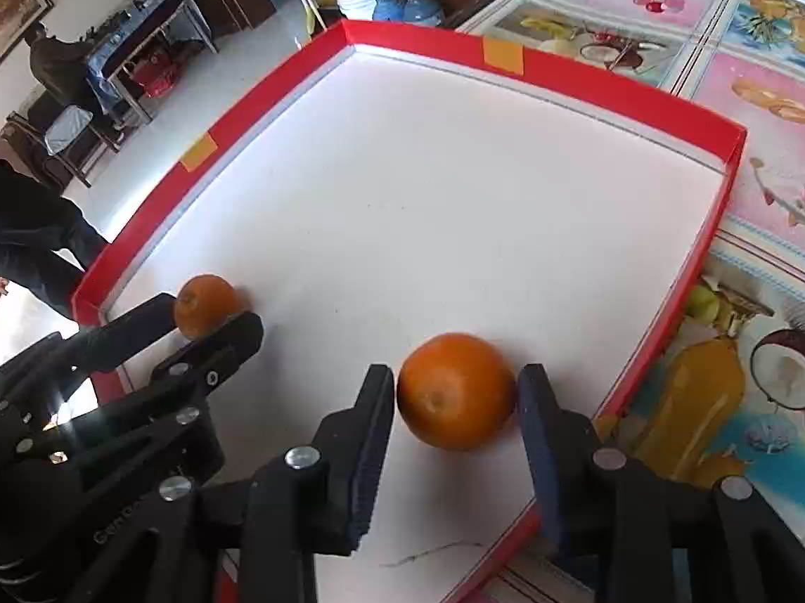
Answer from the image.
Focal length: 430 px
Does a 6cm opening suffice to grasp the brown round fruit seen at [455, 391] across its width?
yep
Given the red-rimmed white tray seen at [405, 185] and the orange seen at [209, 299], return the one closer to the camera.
orange
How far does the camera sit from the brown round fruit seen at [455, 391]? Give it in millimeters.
116
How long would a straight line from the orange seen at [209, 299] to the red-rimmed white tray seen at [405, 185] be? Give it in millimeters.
100
